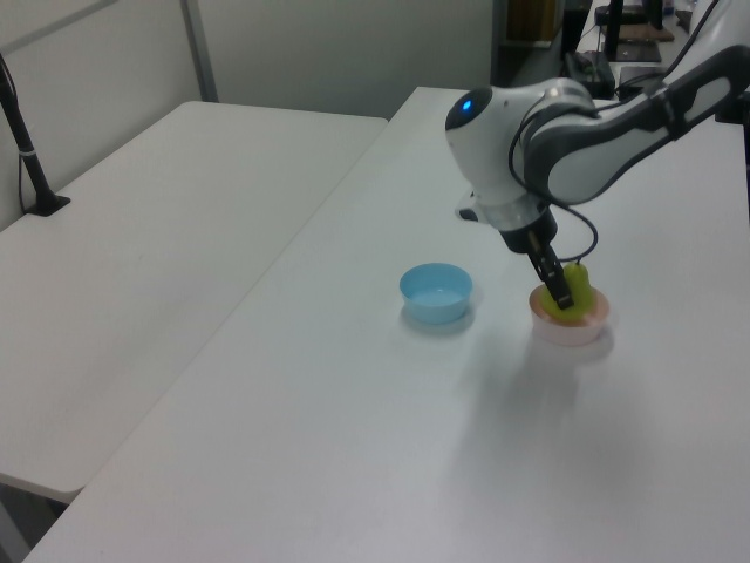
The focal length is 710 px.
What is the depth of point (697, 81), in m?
0.734
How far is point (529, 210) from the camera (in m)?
0.917
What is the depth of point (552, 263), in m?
0.977
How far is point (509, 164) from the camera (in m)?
0.872
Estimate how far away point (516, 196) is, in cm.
90.1
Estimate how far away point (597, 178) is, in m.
0.780
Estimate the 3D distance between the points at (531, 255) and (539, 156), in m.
0.214
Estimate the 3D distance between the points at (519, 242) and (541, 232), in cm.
3.1
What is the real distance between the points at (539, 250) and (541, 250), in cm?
0.3
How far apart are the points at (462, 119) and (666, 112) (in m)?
0.224
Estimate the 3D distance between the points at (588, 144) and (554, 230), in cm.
21.7
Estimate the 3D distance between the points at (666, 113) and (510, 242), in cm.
28.0
